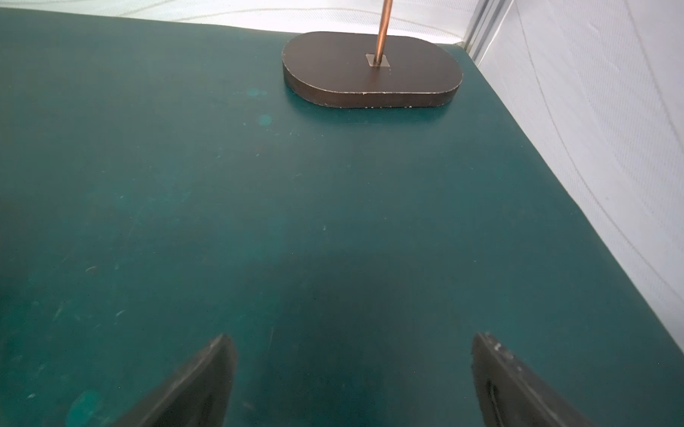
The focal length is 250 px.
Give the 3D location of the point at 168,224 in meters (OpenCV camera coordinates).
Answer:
(-0.127, 0.007, 0.188)

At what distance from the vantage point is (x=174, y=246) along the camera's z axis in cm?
18.0

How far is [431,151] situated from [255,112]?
0.190m

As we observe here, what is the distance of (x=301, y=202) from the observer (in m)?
0.213

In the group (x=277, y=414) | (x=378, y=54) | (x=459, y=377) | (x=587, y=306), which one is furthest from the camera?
(x=378, y=54)

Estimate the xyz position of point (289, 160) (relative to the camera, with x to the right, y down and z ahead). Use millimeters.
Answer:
(-49, -46, 236)

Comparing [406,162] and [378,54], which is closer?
[406,162]

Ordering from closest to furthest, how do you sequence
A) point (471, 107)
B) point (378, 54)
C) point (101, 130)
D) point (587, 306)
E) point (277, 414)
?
point (277, 414), point (587, 306), point (101, 130), point (378, 54), point (471, 107)

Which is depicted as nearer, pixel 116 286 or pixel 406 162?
pixel 116 286

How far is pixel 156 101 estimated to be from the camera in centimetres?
25.2

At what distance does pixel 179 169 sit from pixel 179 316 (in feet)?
0.380

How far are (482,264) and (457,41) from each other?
0.371 m

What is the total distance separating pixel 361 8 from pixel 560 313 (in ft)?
1.319

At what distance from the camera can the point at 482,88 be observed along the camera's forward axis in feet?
1.189

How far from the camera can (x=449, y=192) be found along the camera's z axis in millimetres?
242

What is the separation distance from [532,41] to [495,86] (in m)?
0.064

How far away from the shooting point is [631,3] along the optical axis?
0.231 metres

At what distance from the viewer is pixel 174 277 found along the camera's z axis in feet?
0.555

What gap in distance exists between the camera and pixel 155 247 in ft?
0.583

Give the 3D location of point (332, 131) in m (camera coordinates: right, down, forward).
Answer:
(-0.010, -0.081, 0.265)

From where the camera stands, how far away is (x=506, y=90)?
0.354m

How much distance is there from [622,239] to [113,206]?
43.8 cm
